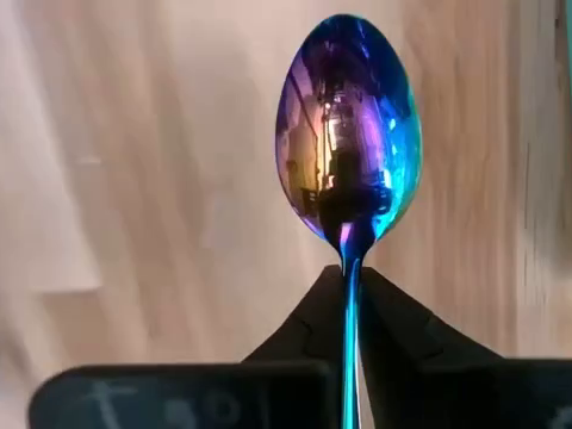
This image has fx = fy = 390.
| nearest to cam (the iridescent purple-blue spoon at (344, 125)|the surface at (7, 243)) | The iridescent purple-blue spoon at (344, 125) |
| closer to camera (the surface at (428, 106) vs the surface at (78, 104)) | The surface at (428, 106) |
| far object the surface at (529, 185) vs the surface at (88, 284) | The surface at (88, 284) |
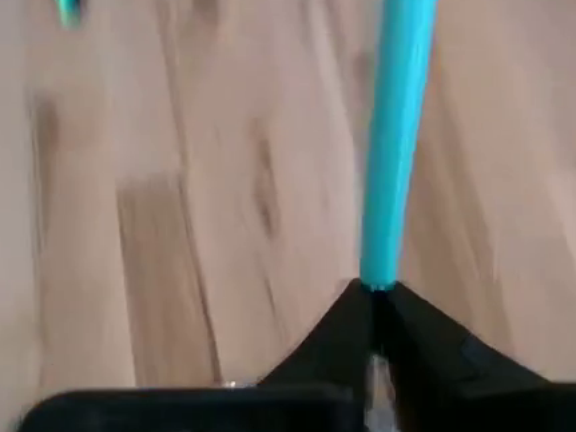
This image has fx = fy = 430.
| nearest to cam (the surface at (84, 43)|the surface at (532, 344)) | The surface at (532, 344) |
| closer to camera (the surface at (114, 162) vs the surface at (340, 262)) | The surface at (340, 262) |
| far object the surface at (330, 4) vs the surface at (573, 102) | The surface at (330, 4) |
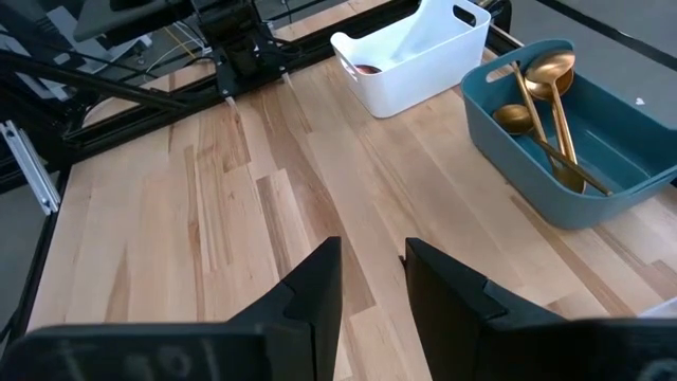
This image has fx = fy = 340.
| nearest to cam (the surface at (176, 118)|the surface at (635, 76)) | The surface at (176, 118) |
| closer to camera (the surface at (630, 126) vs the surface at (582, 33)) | The surface at (630, 126) |
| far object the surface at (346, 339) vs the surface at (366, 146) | The surface at (366, 146) |
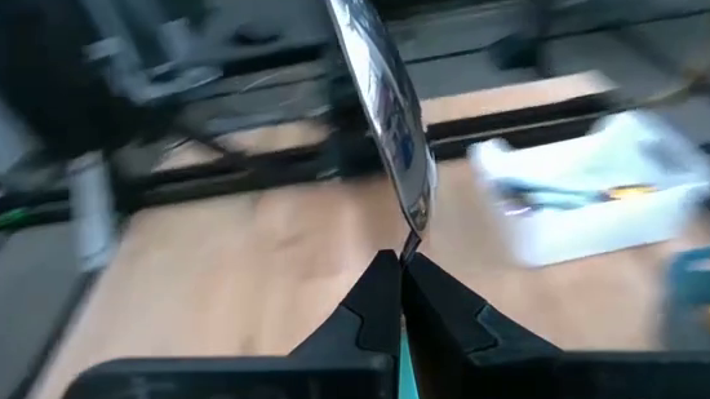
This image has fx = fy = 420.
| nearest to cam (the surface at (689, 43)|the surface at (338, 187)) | The surface at (338, 187) |
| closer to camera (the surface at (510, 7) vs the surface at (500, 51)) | The surface at (500, 51) |
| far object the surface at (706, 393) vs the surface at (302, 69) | The surface at (302, 69) |
